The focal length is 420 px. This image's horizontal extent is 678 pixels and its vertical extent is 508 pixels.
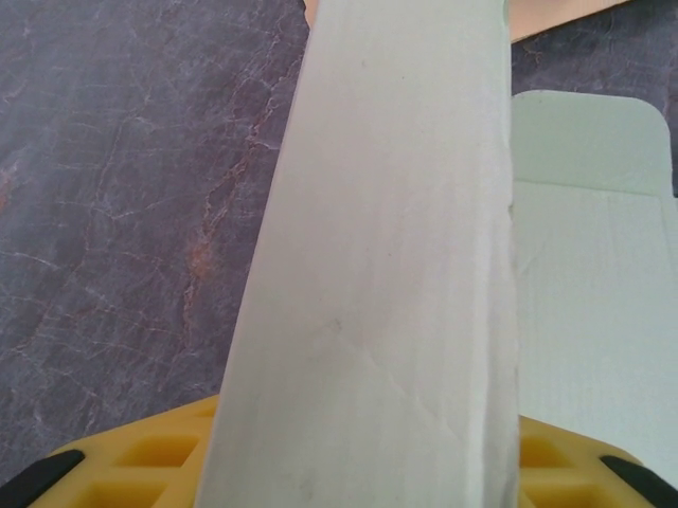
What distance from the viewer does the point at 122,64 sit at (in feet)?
0.712

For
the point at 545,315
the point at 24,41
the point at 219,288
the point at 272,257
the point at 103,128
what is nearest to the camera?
the point at 272,257

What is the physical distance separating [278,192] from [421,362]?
3.4 cm

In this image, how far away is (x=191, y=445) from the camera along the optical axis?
0.068 metres

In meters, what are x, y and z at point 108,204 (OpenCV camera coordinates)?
(-0.100, -0.022, 0.184)

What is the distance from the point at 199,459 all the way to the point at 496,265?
0.166 ft

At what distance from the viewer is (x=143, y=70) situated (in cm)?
21.5

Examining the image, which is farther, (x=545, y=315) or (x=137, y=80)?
(x=137, y=80)

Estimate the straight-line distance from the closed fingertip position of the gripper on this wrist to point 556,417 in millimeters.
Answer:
80

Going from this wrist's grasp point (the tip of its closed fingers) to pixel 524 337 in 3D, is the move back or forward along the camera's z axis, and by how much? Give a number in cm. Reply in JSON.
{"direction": "forward", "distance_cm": 5.2}

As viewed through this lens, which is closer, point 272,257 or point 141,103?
point 272,257

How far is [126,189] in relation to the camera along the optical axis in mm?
187

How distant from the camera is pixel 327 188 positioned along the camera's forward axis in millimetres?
66

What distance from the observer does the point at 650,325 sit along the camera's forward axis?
0.462ft

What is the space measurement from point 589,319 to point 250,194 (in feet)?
0.462

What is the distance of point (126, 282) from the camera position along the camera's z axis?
170 millimetres

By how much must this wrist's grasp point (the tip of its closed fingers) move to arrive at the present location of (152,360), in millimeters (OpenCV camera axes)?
(-70, 5, 63)

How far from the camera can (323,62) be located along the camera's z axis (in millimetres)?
77

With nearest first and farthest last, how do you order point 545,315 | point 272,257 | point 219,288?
1. point 272,257
2. point 545,315
3. point 219,288

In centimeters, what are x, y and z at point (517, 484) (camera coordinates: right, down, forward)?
(2.5, 3.1, 5.5)

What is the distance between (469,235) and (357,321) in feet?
0.068

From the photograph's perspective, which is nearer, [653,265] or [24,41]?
[653,265]

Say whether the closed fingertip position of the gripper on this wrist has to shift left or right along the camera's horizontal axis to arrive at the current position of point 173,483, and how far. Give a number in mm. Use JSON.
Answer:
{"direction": "left", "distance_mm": 23}

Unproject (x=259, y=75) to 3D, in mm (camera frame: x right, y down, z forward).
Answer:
(-38, -91, 211)

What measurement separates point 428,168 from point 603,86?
193mm

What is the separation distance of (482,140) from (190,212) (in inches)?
5.65

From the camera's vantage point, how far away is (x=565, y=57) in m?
0.210
